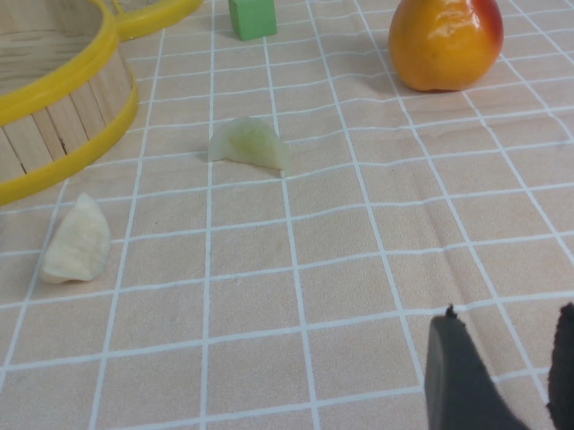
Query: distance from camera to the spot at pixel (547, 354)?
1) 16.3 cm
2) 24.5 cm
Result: 2
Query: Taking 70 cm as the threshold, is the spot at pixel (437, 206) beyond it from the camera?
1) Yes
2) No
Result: 2
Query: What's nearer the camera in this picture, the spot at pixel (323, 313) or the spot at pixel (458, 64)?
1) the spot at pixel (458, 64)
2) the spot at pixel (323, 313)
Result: 2
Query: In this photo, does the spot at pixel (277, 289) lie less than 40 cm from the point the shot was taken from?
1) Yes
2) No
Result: 1
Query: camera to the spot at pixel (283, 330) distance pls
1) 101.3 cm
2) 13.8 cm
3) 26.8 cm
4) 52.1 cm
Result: 3
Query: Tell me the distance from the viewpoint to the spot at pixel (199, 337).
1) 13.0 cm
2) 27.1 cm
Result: 2
